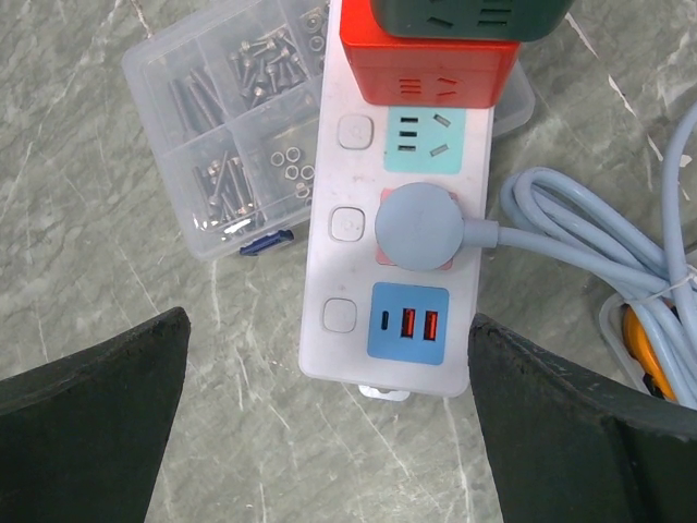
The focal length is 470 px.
When you look at this picture and think about how far things are from the camera, which would you say is nearer, the surface at (x=46, y=134) or the surface at (x=432, y=280)?
[A] the surface at (x=432, y=280) [B] the surface at (x=46, y=134)
Answer: A
When you look at this picture and think about how far things are from the camera, which would you say is nearer, the surface at (x=312, y=240) or the surface at (x=309, y=111)?
[A] the surface at (x=309, y=111) [B] the surface at (x=312, y=240)
Answer: B
i need the depth for the surface at (x=34, y=254)
[A] 340 mm [B] 689 mm [C] 83 mm [D] 168 mm
Answer: A
